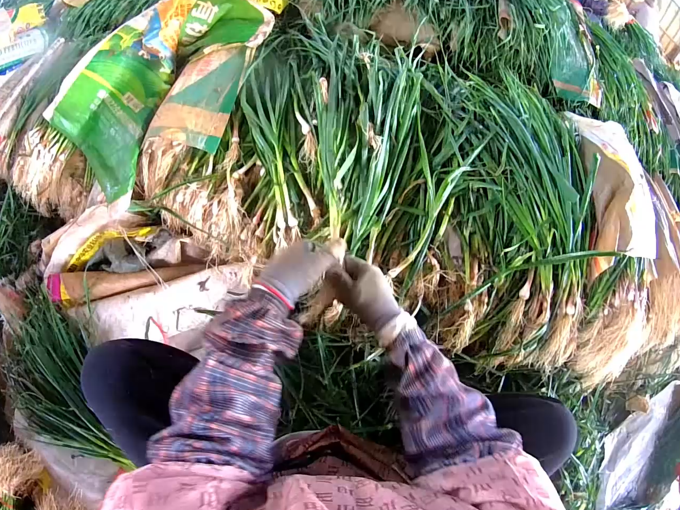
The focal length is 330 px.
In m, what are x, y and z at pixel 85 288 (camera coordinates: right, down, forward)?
(-0.596, 0.086, 0.593)

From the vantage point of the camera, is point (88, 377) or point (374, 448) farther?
point (374, 448)

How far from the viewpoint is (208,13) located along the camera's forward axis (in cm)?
67.3

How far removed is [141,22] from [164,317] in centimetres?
76.5

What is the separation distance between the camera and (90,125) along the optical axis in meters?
0.647

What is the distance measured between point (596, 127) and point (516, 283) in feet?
1.704

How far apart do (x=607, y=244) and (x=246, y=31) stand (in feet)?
3.288

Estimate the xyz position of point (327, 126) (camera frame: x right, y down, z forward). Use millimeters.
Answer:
(-19, -236, 566)

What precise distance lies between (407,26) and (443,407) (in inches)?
39.32

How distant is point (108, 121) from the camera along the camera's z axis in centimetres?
61.5

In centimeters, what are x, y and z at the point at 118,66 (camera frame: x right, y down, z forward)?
(-56.8, -49.9, 60.1)

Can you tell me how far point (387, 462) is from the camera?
378 millimetres

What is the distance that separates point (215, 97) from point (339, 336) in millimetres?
575

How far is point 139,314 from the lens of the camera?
24.64 inches

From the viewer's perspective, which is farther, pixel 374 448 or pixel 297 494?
pixel 374 448

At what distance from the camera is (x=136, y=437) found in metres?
0.308

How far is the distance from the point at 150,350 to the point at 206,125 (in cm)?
44.5

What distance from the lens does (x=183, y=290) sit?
0.635 metres

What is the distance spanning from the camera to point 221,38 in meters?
0.683

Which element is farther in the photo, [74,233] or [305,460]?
[74,233]

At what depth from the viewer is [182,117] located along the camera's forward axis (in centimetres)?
56.1

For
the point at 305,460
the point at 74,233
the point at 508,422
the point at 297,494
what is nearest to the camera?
the point at 297,494

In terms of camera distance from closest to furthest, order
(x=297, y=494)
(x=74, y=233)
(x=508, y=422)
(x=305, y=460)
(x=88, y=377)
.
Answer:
1. (x=297, y=494)
2. (x=88, y=377)
3. (x=305, y=460)
4. (x=508, y=422)
5. (x=74, y=233)
